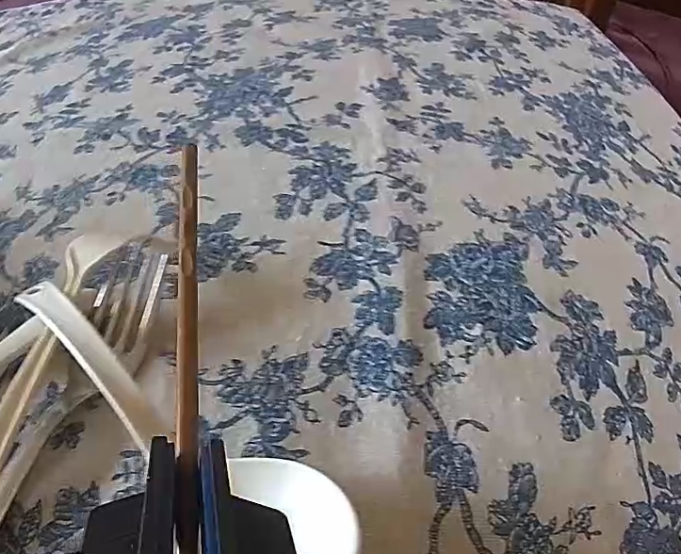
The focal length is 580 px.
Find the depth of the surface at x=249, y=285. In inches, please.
Approximately 8.8 in.
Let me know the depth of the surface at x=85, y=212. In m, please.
Approximately 0.256 m.
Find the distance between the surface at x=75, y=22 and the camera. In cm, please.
Approximately 48.5 cm.
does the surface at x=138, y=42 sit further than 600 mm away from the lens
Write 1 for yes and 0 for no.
0
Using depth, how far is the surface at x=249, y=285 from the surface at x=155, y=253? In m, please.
Approximately 0.045 m.
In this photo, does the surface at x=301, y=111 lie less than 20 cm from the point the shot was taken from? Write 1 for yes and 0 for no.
0
